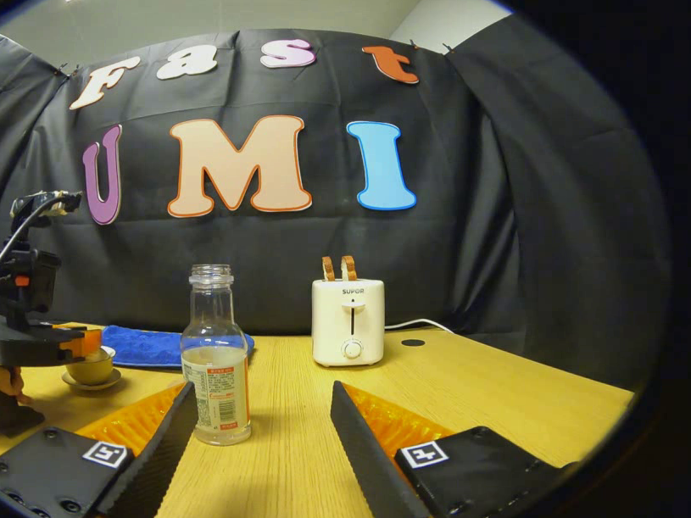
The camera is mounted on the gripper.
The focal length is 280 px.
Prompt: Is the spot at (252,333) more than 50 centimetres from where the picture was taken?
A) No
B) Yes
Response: B)

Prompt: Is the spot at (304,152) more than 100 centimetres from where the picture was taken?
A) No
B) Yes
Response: A)

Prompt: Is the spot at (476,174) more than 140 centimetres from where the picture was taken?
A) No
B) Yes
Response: A)

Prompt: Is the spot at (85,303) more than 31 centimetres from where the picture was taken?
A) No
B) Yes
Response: B)

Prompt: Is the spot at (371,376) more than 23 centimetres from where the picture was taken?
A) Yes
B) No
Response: A)

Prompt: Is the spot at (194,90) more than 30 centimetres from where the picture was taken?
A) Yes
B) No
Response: A)

